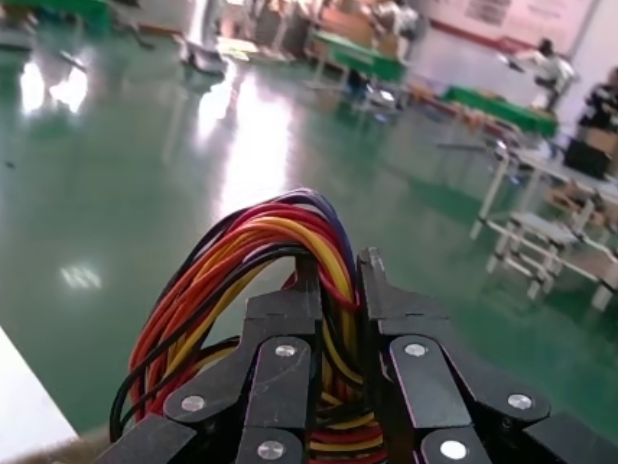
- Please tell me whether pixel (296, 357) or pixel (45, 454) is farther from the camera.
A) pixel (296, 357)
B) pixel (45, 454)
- B
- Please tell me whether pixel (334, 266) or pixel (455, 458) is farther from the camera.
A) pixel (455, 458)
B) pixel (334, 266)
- B
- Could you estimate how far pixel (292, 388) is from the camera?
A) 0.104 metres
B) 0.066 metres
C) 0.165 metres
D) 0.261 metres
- A
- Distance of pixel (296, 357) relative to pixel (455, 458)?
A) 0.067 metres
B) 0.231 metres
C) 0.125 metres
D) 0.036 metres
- D
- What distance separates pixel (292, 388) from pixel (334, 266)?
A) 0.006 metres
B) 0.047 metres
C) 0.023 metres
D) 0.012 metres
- B
